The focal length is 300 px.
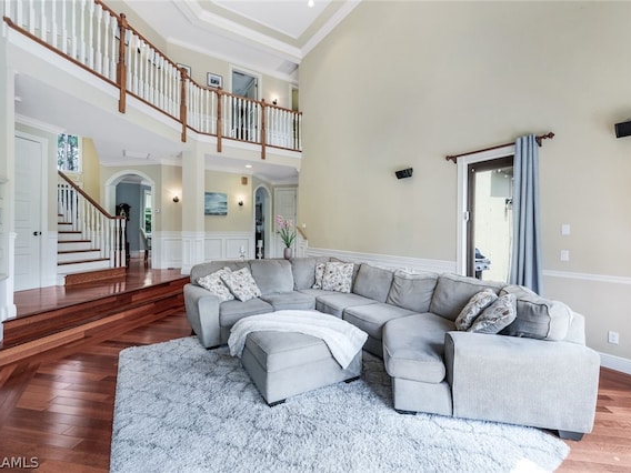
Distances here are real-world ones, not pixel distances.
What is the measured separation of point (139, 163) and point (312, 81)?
452cm

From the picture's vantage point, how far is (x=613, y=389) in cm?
245

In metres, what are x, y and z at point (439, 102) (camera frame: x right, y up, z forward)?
(1.71, 1.85, 4.09)

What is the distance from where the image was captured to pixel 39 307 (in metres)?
3.35

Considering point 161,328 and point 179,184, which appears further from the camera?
point 179,184

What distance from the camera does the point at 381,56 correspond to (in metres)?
4.97

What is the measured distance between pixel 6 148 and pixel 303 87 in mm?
5782

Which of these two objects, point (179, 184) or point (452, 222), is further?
point (179, 184)

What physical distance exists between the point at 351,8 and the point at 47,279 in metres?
6.99

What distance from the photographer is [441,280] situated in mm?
3157

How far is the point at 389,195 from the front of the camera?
482 cm

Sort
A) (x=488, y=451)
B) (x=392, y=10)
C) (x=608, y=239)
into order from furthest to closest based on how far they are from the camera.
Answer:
(x=392, y=10) > (x=608, y=239) > (x=488, y=451)

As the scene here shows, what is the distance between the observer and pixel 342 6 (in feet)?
18.7

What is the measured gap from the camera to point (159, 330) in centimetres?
380

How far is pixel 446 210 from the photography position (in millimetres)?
4004

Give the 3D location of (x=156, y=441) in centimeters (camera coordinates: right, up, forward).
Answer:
(-96, -123, 178)

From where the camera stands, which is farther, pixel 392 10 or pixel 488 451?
pixel 392 10

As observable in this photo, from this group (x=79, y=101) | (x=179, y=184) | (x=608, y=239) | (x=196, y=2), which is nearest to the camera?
(x=608, y=239)

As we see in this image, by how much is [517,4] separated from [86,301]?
6072mm

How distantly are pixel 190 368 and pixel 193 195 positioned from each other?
151 inches

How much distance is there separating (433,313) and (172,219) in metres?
6.22

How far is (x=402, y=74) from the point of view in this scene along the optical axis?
4.60 m

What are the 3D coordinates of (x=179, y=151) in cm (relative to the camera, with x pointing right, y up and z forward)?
(-274, 171, 597)
